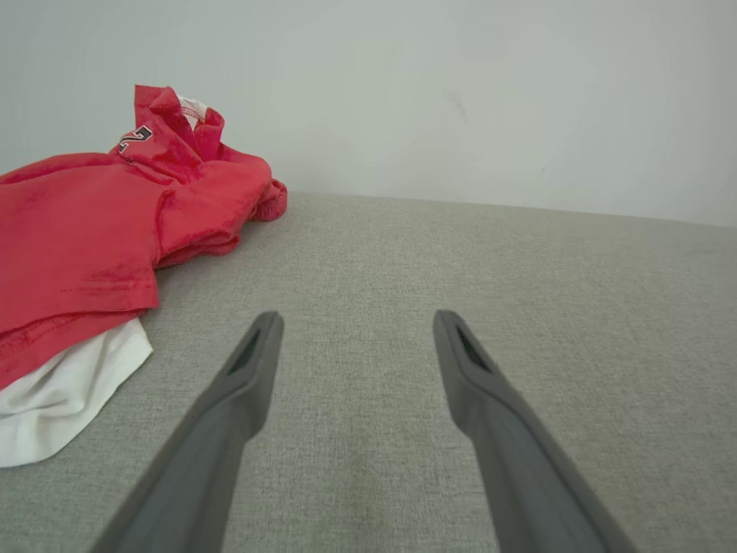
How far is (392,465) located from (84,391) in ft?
0.50

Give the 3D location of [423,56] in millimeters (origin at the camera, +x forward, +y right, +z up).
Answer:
(528, 75, 303)

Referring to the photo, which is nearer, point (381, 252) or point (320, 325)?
point (320, 325)

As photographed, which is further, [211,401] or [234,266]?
[234,266]

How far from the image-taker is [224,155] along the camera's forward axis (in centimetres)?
35.2

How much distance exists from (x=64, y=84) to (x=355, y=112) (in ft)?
1.40

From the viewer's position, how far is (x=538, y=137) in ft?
1.95

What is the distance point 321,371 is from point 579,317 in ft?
0.59

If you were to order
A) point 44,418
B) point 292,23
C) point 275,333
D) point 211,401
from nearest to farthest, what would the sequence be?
point 211,401
point 275,333
point 44,418
point 292,23

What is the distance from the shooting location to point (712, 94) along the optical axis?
0.57 metres

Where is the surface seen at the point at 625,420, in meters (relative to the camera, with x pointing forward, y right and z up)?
(0.197, 0.136, -0.076)

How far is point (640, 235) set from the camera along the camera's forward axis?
0.40m

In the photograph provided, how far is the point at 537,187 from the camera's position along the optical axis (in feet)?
2.09

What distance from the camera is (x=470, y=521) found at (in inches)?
6.05

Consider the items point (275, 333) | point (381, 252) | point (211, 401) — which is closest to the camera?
point (211, 401)

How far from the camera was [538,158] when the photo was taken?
0.61 meters

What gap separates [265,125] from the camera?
22.15 inches

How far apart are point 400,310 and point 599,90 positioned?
0.53 m

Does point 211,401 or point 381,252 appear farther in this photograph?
point 381,252

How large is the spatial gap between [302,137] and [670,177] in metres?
0.61

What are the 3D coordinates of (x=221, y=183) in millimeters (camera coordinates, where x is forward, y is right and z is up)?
(271, -107, 68)

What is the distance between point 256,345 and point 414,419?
121 mm

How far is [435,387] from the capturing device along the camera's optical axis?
0.661 ft
